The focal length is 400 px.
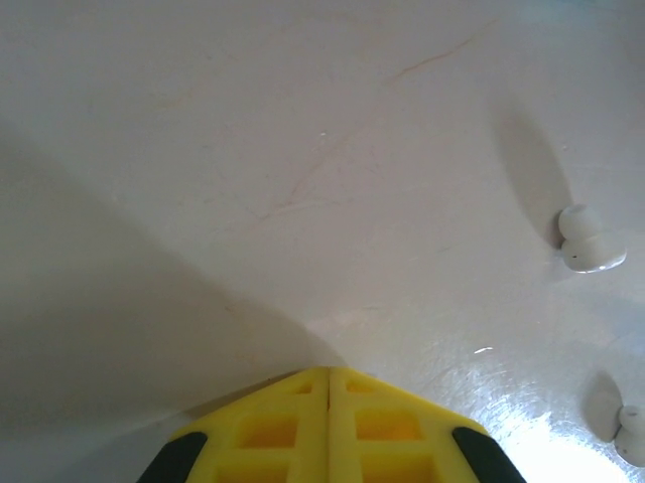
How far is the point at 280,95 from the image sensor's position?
0.08 metres

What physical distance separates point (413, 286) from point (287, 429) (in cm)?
5.0

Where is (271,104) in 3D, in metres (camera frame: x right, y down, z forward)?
(-0.010, -0.027, 0.077)

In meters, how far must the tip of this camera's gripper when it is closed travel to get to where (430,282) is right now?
0.04

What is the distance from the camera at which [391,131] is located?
0.09 m

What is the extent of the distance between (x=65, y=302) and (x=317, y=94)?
0.200ft

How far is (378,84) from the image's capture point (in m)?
0.09

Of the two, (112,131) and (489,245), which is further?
(489,245)

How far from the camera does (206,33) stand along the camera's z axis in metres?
0.07

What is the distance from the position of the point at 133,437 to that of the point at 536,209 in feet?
0.41

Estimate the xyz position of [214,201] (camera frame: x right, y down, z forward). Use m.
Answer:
(-0.021, -0.007, 0.076)

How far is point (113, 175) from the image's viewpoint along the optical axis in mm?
67

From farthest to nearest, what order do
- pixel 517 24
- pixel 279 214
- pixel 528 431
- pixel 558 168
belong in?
pixel 528 431
pixel 558 168
pixel 517 24
pixel 279 214

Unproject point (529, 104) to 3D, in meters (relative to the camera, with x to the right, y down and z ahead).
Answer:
(0.060, -0.040, 0.113)

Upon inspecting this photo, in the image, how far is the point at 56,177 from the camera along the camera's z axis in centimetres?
6.3

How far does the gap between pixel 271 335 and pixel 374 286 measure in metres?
0.03

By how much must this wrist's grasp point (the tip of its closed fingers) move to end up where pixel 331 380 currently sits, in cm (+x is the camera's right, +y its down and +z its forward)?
(0.0, -0.6, -1.1)

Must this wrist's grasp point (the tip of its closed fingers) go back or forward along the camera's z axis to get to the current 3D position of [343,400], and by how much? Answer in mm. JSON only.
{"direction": "back", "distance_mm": 20}

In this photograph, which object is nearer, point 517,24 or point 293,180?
point 293,180

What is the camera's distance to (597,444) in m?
0.18

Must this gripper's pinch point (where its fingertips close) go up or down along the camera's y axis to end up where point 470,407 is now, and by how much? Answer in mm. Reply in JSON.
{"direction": "down", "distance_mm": 19}

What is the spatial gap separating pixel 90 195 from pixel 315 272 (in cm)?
4.7

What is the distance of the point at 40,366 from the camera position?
66 mm

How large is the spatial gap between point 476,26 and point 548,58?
0.103ft

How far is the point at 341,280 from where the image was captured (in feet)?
0.31

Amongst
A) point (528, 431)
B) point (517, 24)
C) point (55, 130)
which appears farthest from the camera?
point (528, 431)

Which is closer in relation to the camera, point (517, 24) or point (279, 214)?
point (279, 214)
